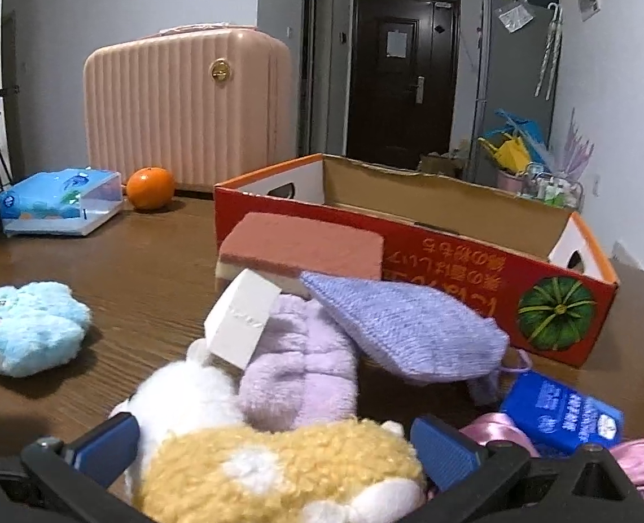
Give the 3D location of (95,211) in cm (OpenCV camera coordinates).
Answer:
(-25.9, -6.5, 43.7)

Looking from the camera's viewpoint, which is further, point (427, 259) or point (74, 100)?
point (74, 100)

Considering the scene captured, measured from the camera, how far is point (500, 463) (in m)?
0.077

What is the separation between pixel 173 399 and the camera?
0.479 ft

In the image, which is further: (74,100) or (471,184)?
(74,100)

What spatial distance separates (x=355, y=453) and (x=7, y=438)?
0.183m

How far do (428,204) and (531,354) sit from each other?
10.14 inches

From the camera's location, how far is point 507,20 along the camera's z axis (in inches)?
91.43

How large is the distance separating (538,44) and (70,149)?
12.671 feet

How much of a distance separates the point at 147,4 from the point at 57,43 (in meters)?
1.087

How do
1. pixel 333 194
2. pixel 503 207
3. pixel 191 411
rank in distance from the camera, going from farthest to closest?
pixel 333 194
pixel 503 207
pixel 191 411

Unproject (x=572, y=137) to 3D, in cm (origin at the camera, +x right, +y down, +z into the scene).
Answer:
(137.7, -71.6, 194.2)

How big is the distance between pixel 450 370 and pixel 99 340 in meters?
0.220

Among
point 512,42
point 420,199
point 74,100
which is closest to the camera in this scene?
point 420,199

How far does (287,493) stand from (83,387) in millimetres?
163

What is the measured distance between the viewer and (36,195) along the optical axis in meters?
0.406

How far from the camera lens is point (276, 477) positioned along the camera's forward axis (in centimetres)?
10.9

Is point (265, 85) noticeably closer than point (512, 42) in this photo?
Yes

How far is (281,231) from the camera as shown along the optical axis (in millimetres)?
277

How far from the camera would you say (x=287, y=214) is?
0.318 metres

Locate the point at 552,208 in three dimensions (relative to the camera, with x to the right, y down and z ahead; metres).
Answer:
(0.267, -0.069, 0.433)

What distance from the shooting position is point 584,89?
69.26 inches

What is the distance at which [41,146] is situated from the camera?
3344 mm
